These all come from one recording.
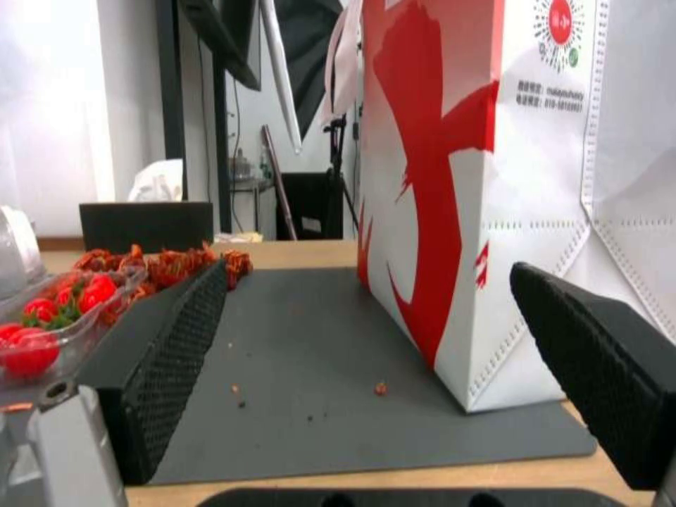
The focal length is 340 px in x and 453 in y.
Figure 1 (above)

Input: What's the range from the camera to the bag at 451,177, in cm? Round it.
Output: 22 cm.
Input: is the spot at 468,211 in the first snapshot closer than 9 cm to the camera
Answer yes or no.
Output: No.
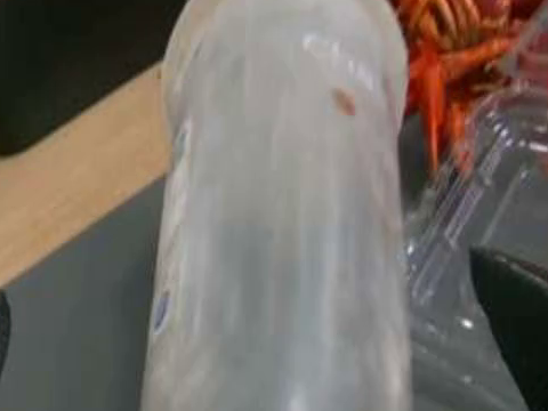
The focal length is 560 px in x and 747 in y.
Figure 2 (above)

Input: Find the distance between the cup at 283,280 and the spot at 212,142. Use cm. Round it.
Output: 4 cm.
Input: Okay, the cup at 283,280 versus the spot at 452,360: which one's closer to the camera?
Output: The cup at 283,280.
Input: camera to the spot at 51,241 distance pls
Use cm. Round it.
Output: 30 cm.
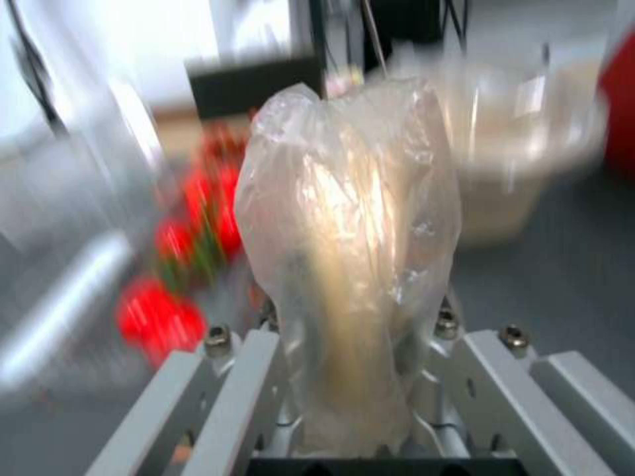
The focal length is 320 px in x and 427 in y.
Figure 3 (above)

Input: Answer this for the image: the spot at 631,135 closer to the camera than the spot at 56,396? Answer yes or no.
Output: No.
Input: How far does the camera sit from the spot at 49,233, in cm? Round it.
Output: 34 cm.
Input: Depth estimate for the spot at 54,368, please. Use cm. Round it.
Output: 19 cm.
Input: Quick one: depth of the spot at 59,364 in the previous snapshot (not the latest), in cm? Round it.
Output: 22 cm.
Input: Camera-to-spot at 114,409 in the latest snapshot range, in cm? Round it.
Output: 17 cm.
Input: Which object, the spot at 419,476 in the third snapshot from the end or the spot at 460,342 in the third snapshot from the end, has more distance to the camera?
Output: The spot at 460,342 in the third snapshot from the end.
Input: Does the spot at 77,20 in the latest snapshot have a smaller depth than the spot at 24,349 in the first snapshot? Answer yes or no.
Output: No.
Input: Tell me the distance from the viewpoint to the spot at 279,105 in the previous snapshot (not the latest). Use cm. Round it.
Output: 16 cm.
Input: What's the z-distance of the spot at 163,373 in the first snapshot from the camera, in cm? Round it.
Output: 8 cm.
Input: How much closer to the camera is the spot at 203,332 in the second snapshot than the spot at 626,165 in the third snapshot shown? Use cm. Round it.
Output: 12 cm.
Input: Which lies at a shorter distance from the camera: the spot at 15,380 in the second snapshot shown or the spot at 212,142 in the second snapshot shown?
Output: The spot at 212,142 in the second snapshot shown.
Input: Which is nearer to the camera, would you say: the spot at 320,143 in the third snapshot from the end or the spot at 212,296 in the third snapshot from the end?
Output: The spot at 212,296 in the third snapshot from the end.
